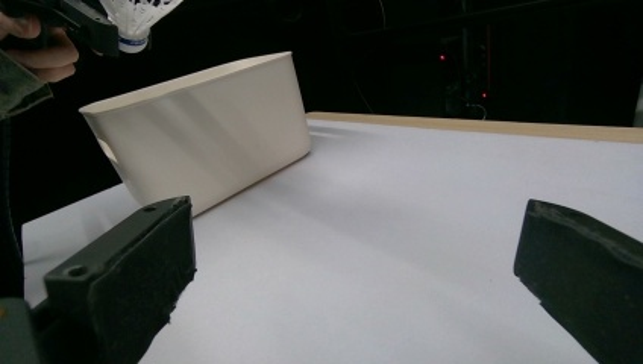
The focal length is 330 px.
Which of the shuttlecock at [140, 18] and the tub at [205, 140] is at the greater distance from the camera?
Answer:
the tub
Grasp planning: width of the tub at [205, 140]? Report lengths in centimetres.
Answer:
24.4 centimetres
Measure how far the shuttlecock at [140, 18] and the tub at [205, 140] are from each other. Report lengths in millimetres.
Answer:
176 millimetres
